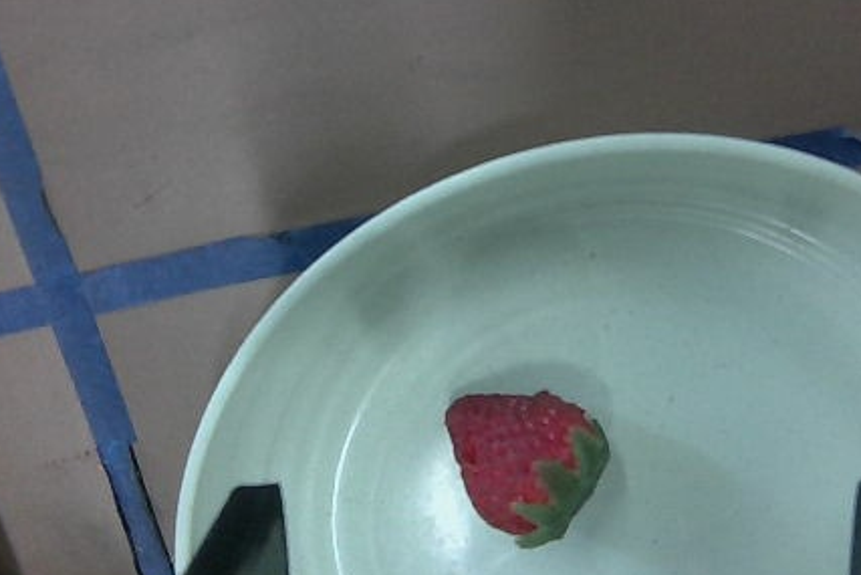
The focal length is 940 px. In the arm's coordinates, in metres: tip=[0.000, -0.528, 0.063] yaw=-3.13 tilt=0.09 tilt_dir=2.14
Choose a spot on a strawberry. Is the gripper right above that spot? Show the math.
Strawberry: at (531, 454)
Going straight down, the gripper lands at: (550, 411)
Error right in the picture ~ -0.005 m
Error up in the picture ~ -0.007 m
Picture right, in the arm's axes = (cos(yaw), sin(yaw)) = (cos(-3.13), sin(-3.13)) = (-1.000, -0.012)
Picture up, in the arm's axes = (-sin(yaw), cos(yaw)) = (0.012, -1.000)
Move = error right * picture right + error up * picture up = -0.005 * (-1.000, -0.012) + (-0.007) * (0.012, -1.000) = (0.005, 0.007) m
Goal = tip + move = (0.000, -0.528) + (0.005, 0.007) = (0.005, -0.521) m
Length of the move = sqrt(0.005**2 + 0.007**2) = 0.009 m
Lined up (within 0.02 m)? 0.009 < 0.02, so yes
